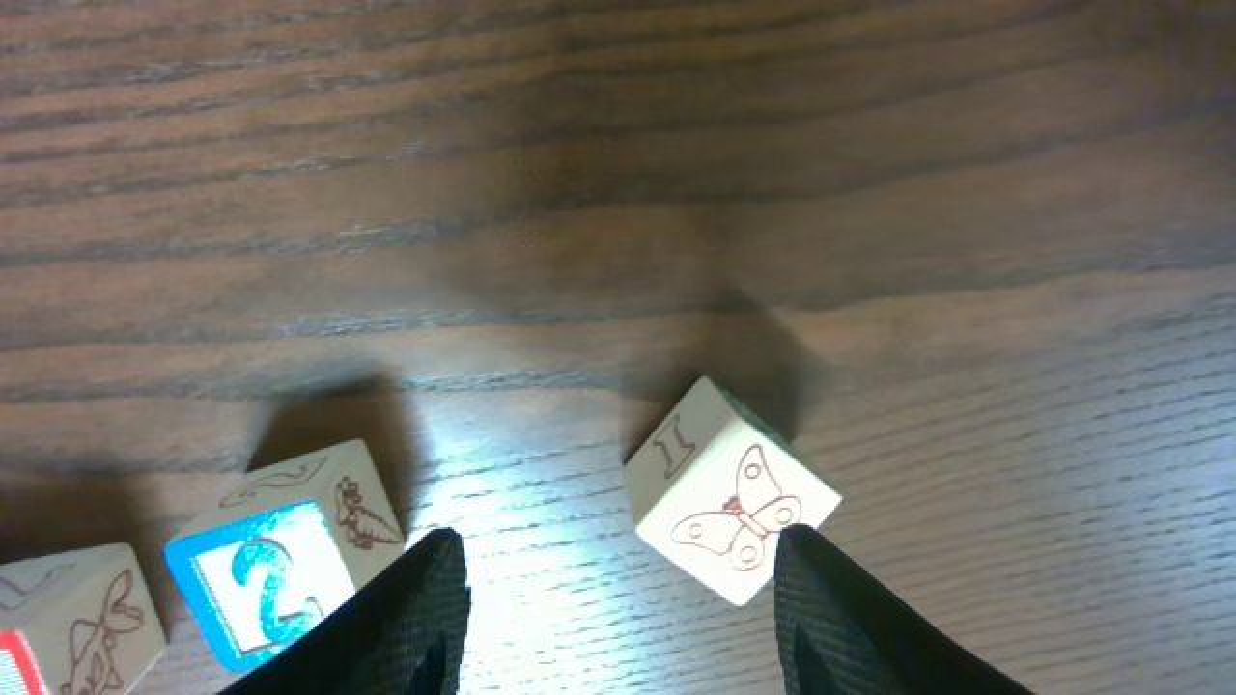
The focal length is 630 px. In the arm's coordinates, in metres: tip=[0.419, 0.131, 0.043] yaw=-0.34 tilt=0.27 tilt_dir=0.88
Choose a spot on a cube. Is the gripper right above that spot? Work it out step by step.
Cube: pixel (723, 485)
Where the gripper would land: (592, 454)
Offset right in the image ≈ 0.023 m
Offset up in the image ≈ 0.004 m
Image right, in the arm's axes = (cos(yaw), sin(yaw)) = (cos(-0.34), sin(-0.34)) = (0.943, -0.333)
Image up, in the arm's axes = (-sin(yaw), cos(yaw)) = (0.333, 0.943)
Move = offset right × image right + offset up × image up = 0.023 × (0.943, -0.333) + 0.004 × (0.333, 0.943) = (0.023, -0.004) m
New position = tip + move = (0.419, 0.131) + (0.023, -0.004) = (0.442, 0.127) m
Distance to move = √(0.023² + (-0.004)²) = 0.023 m
Lined up (within 0.02 m)? 0.023 ≥ 0.02, so no
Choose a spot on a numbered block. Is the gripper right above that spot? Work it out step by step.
Numbered block: pixel (294, 539)
Where the gripper would land: (592, 454)
Offset right in the image ≈ -0.057 m
Offset up in the image ≈ -0.005 m
Image right, in the arm's axes = (cos(yaw), sin(yaw)) = (cos(-0.34), sin(-0.34)) = (0.943, -0.333)
Image up, in the arm's axes = (-sin(yaw), cos(yaw)) = (0.333, 0.943)
Move = offset right × image right + offset up × image up = -0.057 × (0.943, -0.333) + (-0.005) × (0.333, 0.943) = (-0.055, 0.014) m
New position = tip + move = (0.419, 0.131) + (-0.055, 0.014) = (0.364, 0.145) m
Distance to move = √((-0.055)² + 0.014²) = 0.057 m
Lined up (within 0.02 m)? 0.057 ≥ 0.02, so no
